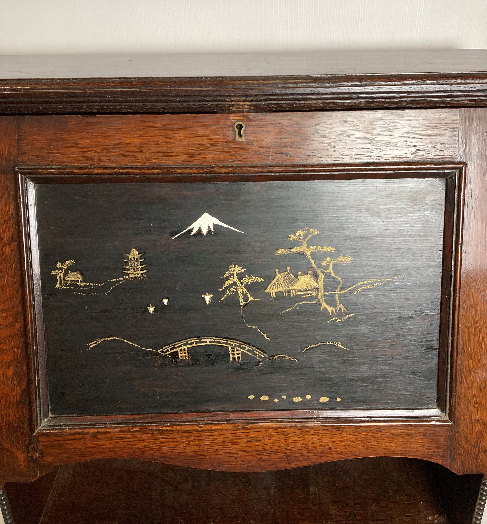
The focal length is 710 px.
Q1. how big is the black lacquered panel at (239,294) lengthwise
A1. 507 millimetres

Q2. Determine the distance from the black lacquered panel at (239,294) to the wooden panel frame at (242,417).
A2. 165 millimetres

Q3. What's the real length of the wooden panel frame at (242,417), longest dimension?
A3. 543 millimetres

